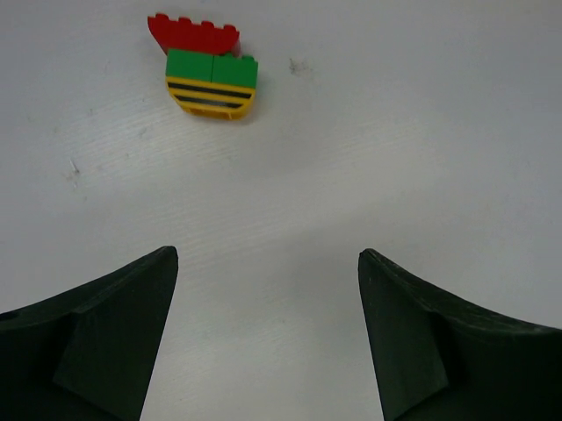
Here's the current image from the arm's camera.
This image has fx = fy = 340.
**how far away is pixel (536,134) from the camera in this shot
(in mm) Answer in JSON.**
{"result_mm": 297}

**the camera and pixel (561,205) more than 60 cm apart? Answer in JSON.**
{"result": false}

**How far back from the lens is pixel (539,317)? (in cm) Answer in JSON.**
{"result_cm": 31.3}

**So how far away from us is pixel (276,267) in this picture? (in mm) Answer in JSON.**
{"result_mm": 287}

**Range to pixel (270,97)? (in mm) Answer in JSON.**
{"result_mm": 274}

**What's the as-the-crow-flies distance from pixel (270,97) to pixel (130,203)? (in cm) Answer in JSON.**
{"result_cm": 14.0}

